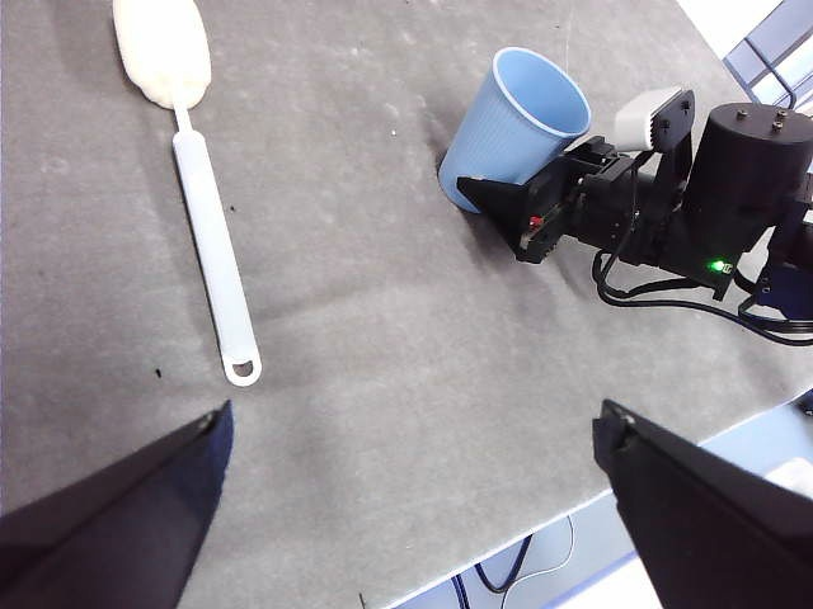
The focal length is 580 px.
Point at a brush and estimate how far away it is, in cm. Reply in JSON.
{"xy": [208, 240], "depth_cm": 33.3}
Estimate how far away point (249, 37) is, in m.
0.453
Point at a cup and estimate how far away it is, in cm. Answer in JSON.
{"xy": [521, 116], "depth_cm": 35.8}
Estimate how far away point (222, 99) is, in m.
0.411
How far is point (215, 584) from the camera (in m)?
0.267
